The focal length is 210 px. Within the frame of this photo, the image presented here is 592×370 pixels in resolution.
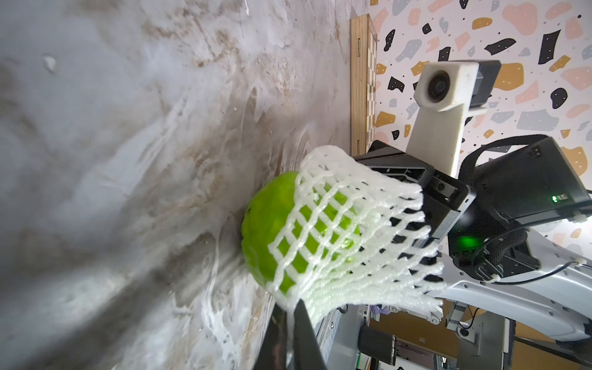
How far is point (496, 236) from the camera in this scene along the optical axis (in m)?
0.217

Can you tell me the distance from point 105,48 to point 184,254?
0.079 m

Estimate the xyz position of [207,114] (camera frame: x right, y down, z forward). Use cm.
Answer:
(-4.4, -3.7, 10.5)

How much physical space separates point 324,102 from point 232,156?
0.575 feet

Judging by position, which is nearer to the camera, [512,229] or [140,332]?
[140,332]

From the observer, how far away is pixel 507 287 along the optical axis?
31.4 cm

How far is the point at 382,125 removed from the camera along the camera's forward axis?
0.596m

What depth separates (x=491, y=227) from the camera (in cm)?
21.6

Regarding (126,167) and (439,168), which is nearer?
(126,167)

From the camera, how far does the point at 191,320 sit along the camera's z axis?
0.347 ft

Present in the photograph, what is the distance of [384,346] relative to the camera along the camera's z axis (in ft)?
2.114

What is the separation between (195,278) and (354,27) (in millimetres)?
406

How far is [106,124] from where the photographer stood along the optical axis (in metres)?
0.070

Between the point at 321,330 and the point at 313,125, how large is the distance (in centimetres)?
27.3

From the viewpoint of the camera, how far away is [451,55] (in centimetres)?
48.6

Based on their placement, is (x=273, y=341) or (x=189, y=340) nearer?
(x=273, y=341)

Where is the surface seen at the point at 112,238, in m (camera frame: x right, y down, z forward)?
(-0.064, 0.015, 0.074)
